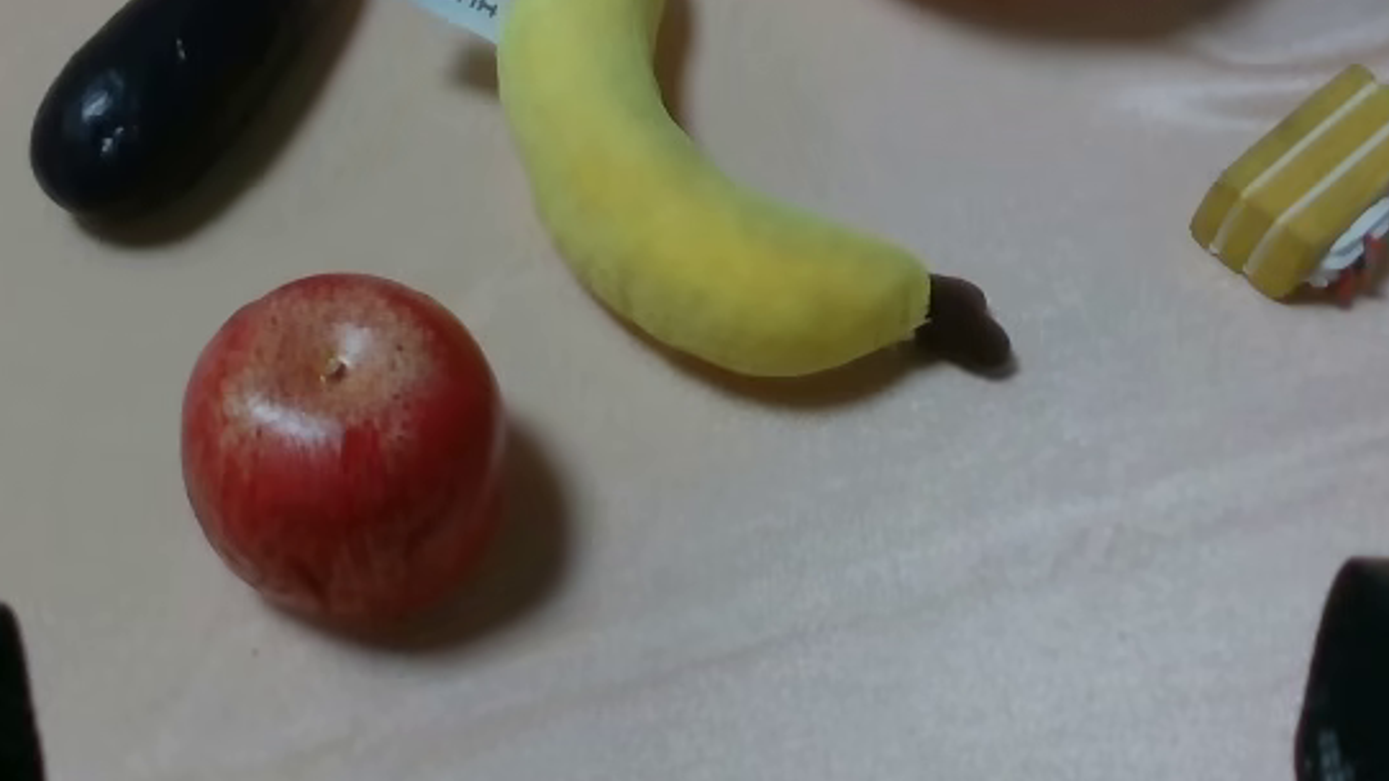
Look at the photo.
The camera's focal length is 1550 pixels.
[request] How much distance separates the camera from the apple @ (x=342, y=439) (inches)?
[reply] 12.9
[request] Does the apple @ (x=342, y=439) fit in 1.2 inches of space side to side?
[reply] no
